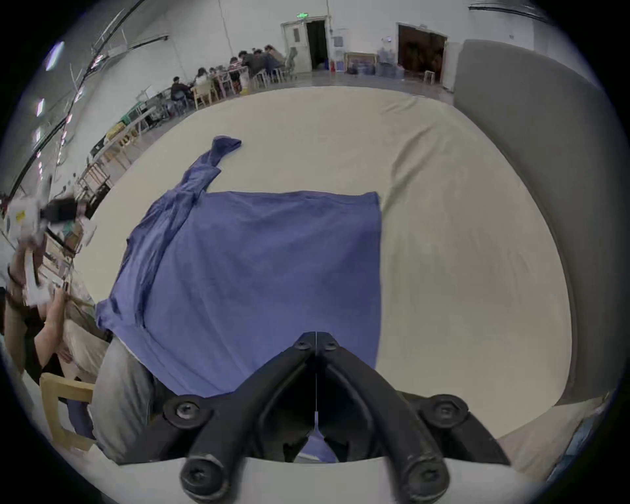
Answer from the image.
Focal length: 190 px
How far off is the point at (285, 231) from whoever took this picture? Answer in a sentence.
The camera is 28.9 centimetres from the point at (285, 231).

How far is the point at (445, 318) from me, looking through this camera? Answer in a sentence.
The depth is 19.8 centimetres.

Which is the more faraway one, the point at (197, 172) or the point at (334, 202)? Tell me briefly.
the point at (197, 172)

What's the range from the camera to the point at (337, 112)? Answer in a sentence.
That's 55.8 centimetres.

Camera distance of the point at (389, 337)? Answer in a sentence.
The point at (389, 337) sits about 19.8 centimetres away.

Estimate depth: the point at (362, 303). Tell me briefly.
Roughly 22.3 centimetres from the viewpoint.

